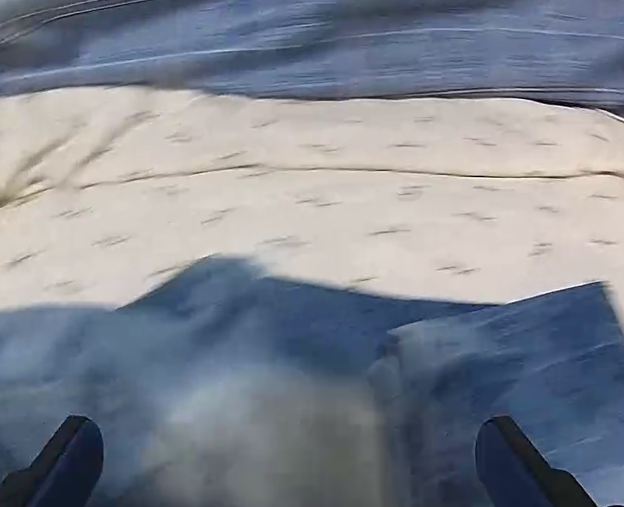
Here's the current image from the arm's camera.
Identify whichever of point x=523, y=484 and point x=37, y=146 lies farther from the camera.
point x=37, y=146
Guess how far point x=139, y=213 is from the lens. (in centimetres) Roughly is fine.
32 cm
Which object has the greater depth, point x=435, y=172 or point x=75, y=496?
point x=435, y=172
